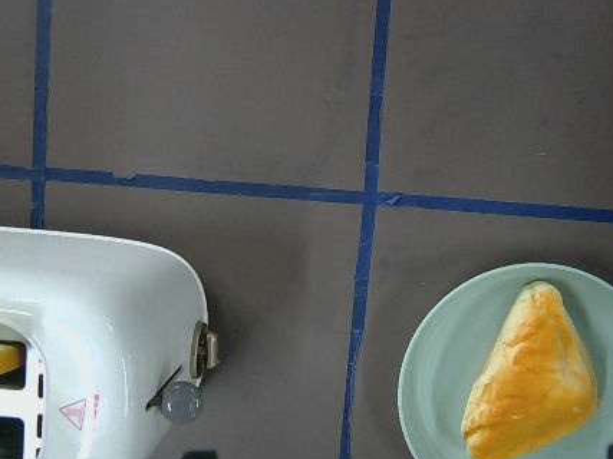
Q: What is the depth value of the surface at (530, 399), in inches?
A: 18.3 inches.
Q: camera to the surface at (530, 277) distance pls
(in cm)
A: 48.5 centimeters.
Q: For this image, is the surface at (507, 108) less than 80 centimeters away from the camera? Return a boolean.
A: True
